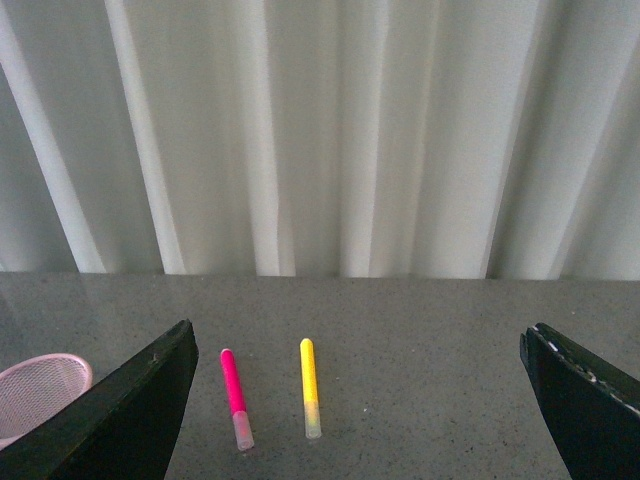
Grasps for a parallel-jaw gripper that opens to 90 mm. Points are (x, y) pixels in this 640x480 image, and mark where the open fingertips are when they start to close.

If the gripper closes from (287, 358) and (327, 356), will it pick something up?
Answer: Yes

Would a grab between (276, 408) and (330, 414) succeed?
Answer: No

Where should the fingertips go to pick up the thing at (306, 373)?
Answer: [[294, 380], [325, 379]]

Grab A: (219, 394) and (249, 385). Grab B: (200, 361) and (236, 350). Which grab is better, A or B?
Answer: A

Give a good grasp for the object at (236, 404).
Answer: [[219, 399], [251, 391]]

